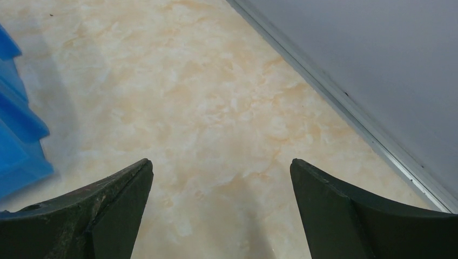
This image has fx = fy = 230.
Which way to the blue bin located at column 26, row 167 from the tool tip, left or right?
left
How far does the blue bin lie from the point of view of this shot, in centimetres?
16.9 centimetres
